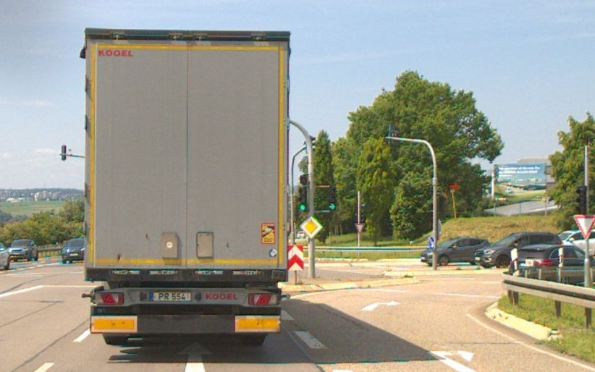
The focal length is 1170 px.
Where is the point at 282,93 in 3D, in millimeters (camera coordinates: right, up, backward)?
(-179, 1037, -13920)

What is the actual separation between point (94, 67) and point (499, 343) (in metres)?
7.95

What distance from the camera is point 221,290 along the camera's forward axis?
57.8 ft

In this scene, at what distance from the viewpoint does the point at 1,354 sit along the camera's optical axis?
50.3 ft

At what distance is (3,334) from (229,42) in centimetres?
707

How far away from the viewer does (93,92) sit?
14074mm

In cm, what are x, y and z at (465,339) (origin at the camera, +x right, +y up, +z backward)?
(270, -236, -1905)

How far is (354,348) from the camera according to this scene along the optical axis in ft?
55.4

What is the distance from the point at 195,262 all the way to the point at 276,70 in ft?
8.00

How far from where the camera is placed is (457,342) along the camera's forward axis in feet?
59.4

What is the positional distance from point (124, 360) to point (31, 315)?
367 inches

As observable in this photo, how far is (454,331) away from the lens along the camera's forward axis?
2051cm

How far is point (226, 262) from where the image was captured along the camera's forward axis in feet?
46.3

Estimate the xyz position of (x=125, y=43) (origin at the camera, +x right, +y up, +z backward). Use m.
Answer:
(-2.09, 1.64, -14.13)

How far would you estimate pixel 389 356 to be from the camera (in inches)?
623

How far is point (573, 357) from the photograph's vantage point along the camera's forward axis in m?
16.1
